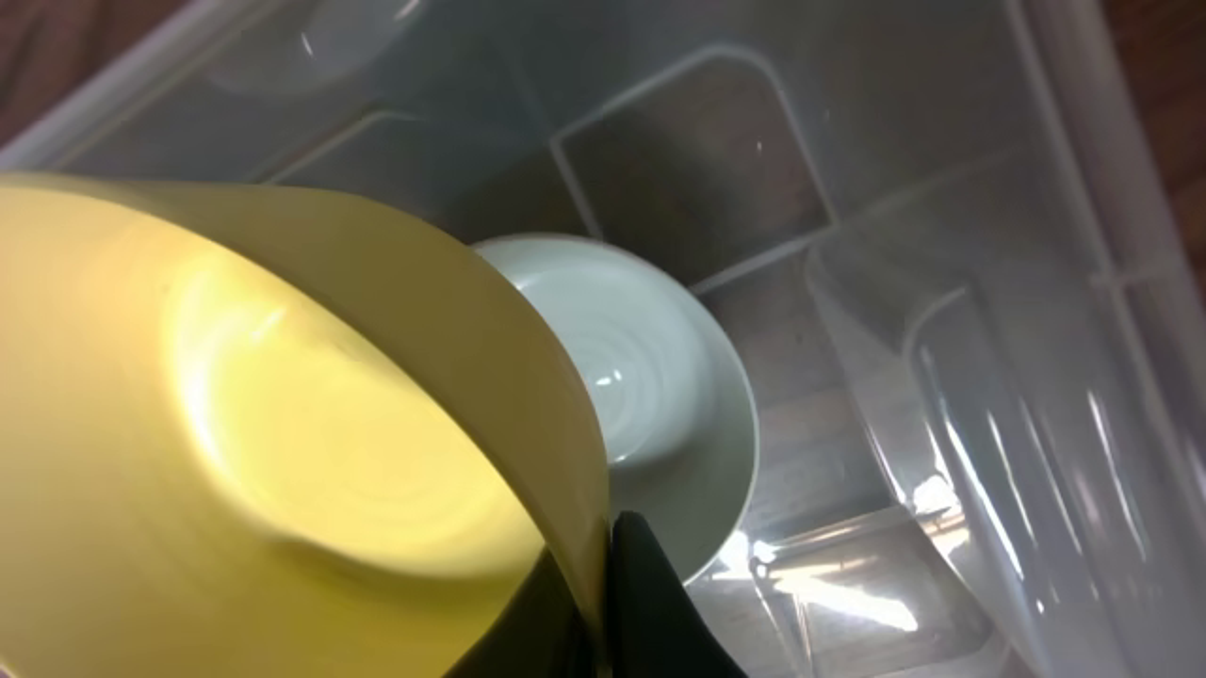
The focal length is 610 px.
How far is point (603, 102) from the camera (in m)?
0.208
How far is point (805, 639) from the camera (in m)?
0.242
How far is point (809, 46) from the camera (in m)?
0.192
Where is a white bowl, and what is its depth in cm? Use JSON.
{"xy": [647, 345], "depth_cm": 20.8}
